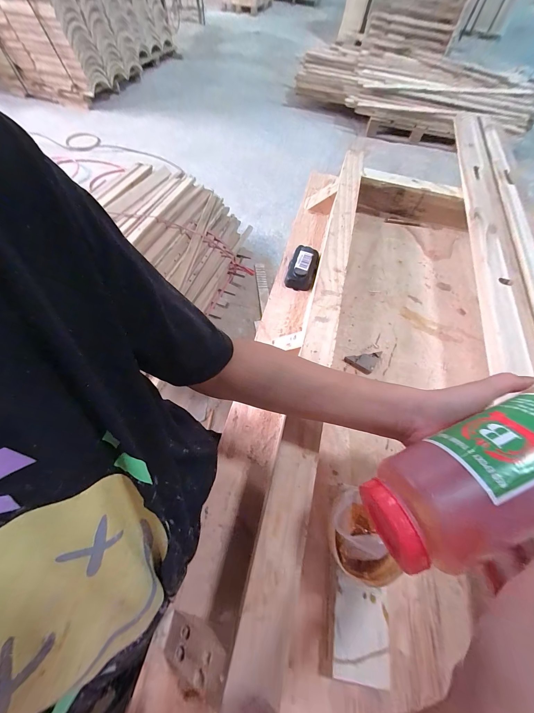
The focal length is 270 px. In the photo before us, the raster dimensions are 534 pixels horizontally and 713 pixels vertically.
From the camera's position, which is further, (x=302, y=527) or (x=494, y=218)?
(x=494, y=218)

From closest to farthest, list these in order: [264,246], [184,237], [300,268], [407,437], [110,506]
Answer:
1. [110,506]
2. [407,437]
3. [300,268]
4. [184,237]
5. [264,246]

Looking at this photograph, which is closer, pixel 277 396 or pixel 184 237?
pixel 277 396

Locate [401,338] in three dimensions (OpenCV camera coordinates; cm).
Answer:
(23.8, -3.2, 47.0)

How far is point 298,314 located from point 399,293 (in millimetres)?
211

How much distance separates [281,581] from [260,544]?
3.3 centimetres

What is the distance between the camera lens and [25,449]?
0.129 meters

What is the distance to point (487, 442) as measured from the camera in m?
0.196

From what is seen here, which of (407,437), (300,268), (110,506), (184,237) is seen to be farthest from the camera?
(184,237)

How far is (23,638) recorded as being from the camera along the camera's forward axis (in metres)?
0.140

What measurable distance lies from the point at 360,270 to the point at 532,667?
0.551 m

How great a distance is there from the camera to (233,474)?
13.57 inches

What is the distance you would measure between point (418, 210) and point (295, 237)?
29.6cm

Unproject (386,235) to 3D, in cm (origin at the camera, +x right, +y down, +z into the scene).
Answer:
(27.3, -27.7, 60.9)

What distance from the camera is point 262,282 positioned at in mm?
1600

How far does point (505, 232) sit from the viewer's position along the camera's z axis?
1.593 feet

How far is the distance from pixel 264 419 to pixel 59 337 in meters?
0.284

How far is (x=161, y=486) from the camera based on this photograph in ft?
0.735

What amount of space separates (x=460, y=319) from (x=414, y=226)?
269mm

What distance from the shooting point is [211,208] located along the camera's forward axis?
4.656 ft

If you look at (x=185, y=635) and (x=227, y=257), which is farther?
(x=227, y=257)

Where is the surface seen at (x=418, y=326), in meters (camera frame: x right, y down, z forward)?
(0.278, -0.054, 0.487)

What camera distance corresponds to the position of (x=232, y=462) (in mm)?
351
